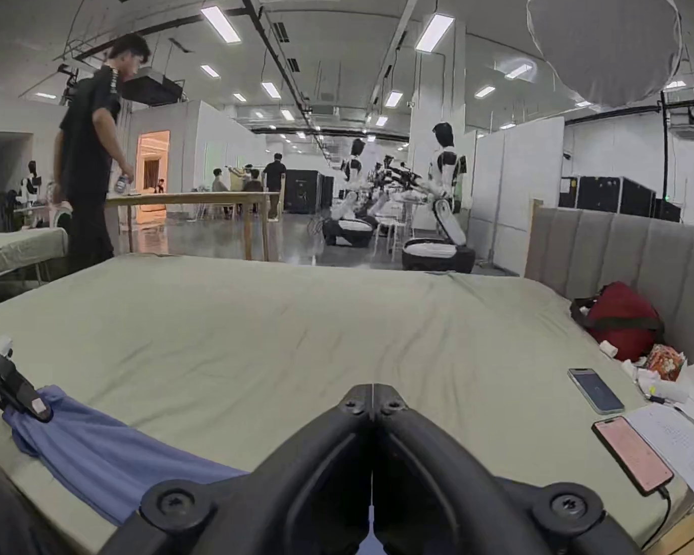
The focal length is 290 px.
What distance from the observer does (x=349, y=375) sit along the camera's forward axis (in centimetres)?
47.1

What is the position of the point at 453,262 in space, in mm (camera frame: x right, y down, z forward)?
(979, -134, 2496)

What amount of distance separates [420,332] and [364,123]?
27.404 feet

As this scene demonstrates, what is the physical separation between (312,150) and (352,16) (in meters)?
3.813

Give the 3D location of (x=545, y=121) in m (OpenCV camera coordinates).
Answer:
(1.969, -1.581, 2.115)

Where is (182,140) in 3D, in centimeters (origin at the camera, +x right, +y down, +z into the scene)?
(-414.0, -330.0, 580.3)

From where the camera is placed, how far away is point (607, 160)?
458.0 centimetres

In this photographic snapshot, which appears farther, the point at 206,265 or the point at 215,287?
the point at 206,265

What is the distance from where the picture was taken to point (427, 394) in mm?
424

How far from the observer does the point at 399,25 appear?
3.853 metres

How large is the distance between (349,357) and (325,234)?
3.507 m

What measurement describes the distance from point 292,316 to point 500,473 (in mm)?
557

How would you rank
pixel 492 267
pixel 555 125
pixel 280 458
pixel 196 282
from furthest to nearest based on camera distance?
pixel 492 267, pixel 555 125, pixel 196 282, pixel 280 458

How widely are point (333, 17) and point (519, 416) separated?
7431mm

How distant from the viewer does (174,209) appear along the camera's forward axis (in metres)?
6.320

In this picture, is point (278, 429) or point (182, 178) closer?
point (278, 429)

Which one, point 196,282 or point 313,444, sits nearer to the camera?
point 313,444

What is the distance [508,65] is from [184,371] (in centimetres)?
837.8

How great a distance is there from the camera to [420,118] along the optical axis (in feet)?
17.390

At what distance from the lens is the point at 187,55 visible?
560.8cm

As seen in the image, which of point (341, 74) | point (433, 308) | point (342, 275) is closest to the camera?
point (433, 308)

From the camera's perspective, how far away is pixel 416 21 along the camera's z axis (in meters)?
4.546

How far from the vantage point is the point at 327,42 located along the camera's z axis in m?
5.708
